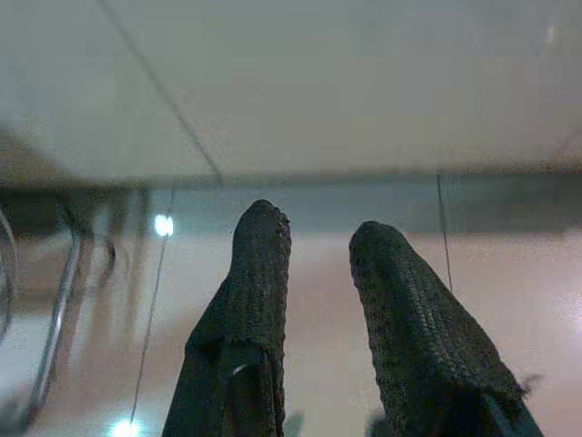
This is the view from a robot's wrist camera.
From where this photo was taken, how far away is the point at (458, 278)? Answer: 65.9 centimetres.
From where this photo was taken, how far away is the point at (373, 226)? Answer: 9.0 centimetres.
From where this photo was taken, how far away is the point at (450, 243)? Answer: 69.0 centimetres.
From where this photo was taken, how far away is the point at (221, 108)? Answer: 54.1 centimetres.
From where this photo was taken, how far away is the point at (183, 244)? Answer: 74.8 centimetres.
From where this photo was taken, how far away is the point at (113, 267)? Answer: 75.7 centimetres.
